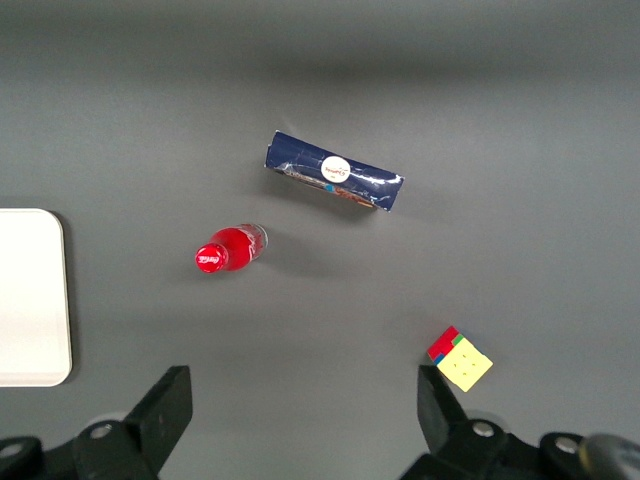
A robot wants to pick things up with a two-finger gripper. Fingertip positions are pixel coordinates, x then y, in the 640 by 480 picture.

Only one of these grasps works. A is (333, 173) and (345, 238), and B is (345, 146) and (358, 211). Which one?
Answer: B

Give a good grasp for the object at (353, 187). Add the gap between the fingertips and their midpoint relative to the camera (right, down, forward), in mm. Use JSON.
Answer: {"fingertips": [[325, 194], [341, 149]], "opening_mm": 57, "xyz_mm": [11, -82, 464]}

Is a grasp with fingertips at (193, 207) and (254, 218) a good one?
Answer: No

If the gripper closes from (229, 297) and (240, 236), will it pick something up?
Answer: No

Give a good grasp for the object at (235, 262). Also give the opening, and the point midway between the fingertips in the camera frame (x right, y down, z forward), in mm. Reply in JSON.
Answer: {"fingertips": [[215, 221], [233, 287]], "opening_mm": 74, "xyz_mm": [-107, 15, 413]}

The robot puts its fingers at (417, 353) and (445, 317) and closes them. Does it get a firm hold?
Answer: No

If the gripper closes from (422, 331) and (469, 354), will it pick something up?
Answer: No

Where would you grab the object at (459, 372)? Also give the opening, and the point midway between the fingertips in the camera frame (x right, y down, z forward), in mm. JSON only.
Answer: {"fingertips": [[441, 378], [476, 336]], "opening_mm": 81, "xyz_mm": [196, 171, 560]}

